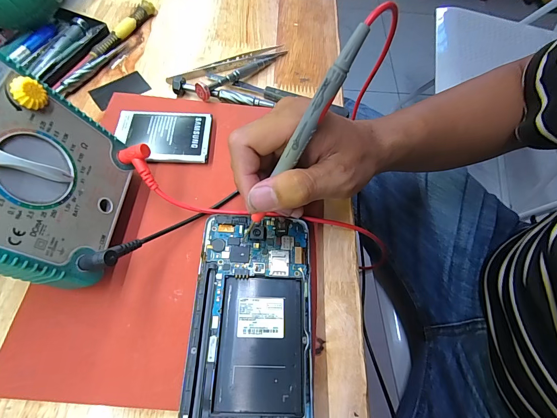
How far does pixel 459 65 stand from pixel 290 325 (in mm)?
1187

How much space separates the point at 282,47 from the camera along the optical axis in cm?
35.0

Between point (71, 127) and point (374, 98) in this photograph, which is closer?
point (71, 127)

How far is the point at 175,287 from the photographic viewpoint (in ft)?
0.717

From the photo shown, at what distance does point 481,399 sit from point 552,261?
0.583ft

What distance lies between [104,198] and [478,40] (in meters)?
1.216

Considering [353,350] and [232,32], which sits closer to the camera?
[353,350]

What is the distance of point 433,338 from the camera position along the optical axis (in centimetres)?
40.9

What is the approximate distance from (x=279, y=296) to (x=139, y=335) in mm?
94

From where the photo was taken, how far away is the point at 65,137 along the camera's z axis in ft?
0.636

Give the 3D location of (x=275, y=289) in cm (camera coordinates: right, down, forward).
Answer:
(-0.2, 5.6, 22.0)

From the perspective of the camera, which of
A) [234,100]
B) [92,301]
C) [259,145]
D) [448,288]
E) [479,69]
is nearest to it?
[259,145]

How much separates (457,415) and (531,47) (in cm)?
114.2

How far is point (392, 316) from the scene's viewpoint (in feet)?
1.835

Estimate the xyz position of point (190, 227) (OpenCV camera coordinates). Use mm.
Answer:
(-66, 14, 237)

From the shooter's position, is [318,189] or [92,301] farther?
[92,301]

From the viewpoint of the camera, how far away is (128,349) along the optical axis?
0.653 feet

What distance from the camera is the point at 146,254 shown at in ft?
0.741

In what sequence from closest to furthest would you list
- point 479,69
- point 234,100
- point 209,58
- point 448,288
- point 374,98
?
point 234,100, point 209,58, point 448,288, point 479,69, point 374,98

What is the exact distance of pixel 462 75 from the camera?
3.549ft

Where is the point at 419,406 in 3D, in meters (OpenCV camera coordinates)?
(0.166, 0.231, 0.371)

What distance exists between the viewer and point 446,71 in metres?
1.090

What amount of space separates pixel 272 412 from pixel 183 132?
22.0 centimetres
